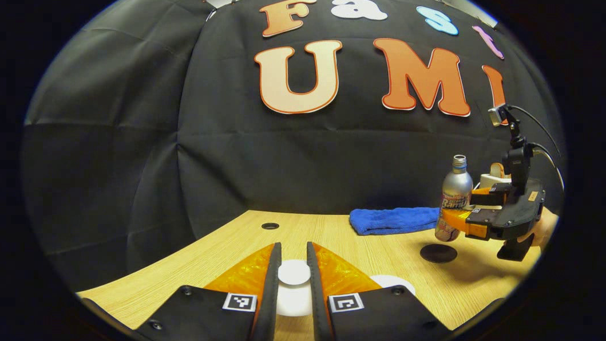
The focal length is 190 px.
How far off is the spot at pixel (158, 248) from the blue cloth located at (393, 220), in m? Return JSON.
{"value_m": 0.789}
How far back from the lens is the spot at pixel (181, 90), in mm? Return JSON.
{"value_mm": 557}
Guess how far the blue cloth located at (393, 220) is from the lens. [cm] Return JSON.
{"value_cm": 48.5}
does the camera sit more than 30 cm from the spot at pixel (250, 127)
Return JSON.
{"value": true}
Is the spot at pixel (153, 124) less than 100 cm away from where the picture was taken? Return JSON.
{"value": true}
